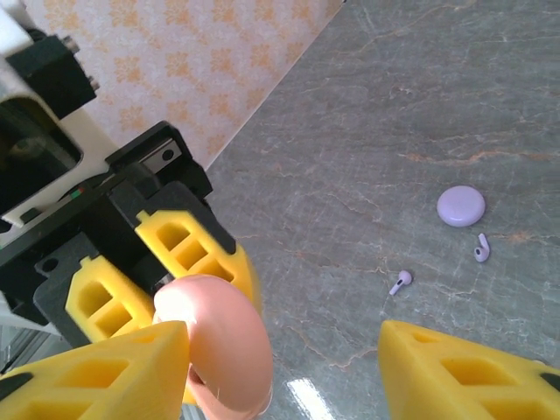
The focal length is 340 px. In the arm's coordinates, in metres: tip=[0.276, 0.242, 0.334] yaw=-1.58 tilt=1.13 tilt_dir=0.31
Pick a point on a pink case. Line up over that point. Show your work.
Pink case: at (230, 354)
Where the gripper would land: (469, 401)
Gap right in the picture ≈ -0.017 m
Gap up in the picture ≈ -0.003 m
Picture right, in the arm's axes = (cos(yaw), sin(yaw)) = (cos(-1.58), sin(-1.58)) = (-0.009, -1.000)
Picture up, in the arm's axes = (-sin(yaw), cos(yaw)) = (1.000, -0.009)
Move = gap right × picture right + gap up × picture up = -0.017 × (-0.009, -1.000) + (-0.003) × (1.000, -0.009) = (-0.003, 0.017) m
Target = tip + move = (0.276, 0.242) + (-0.003, 0.017) = (0.273, 0.259) m
Length of the move = √((-0.003)² + 0.017²) = 0.017 m
Already lined up (within 0.02 m)? 0.017 < 0.02, so yes
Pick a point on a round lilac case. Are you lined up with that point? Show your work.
Round lilac case: at (461, 206)
Where the gripper would land: (469, 401)
Gap right in the picture ≈ 0.046 m, after correcting for the viewing angle (in raw pixels, the point is left of the landing spot)
Gap up in the picture ≈ 0.188 m
Picture right, in the arm's axes = (cos(yaw), sin(yaw)) = (cos(-1.58), sin(-1.58)) = (-0.009, -1.000)
Picture up, in the arm's axes = (-sin(yaw), cos(yaw)) = (1.000, -0.009)
Move = gap right × picture right + gap up × picture up = 0.046 × (-0.009, -1.000) + 0.188 × (1.000, -0.009) = (0.188, -0.048) m
Target = tip + move = (0.276, 0.242) + (0.188, -0.048) = (0.464, 0.194) m
Length of the move = √(0.188² + (-0.048)²) = 0.194 m
Lined up (within 0.02 m)? 0.194 ≥ 0.02, so no
